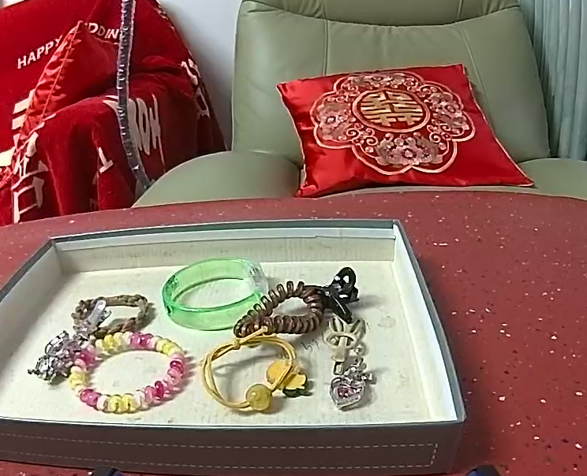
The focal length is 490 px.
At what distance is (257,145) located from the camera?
1134 millimetres

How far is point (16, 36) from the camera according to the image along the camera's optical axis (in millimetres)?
1306

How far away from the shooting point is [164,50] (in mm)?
1376

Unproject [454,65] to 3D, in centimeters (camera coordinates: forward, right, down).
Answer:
(105.0, 36.7, -42.1)

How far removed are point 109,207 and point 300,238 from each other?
1.831 feet

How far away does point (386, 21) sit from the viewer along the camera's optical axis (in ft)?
3.669

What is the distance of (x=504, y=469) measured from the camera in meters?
0.196

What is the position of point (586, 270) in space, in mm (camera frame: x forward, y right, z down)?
(368, 254, 16)

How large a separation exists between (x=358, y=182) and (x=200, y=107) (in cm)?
81.7

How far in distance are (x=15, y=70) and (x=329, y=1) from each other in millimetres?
983

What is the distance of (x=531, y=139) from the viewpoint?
110.2 cm

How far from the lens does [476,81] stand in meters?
1.086

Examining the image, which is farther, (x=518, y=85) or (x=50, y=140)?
(x=518, y=85)

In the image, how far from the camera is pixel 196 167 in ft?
2.766

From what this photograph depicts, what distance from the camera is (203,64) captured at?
1585 millimetres

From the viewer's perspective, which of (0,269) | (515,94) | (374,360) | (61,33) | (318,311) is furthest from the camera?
(61,33)

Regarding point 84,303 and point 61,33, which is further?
point 61,33

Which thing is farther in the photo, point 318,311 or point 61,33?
point 61,33

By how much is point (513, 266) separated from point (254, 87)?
892 millimetres

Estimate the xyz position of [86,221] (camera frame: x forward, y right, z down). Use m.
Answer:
(0.508, -0.229, -0.026)

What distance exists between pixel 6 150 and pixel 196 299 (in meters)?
1.336

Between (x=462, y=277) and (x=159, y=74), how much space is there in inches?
46.95

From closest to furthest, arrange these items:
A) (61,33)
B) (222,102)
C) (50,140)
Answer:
(50,140) < (61,33) < (222,102)
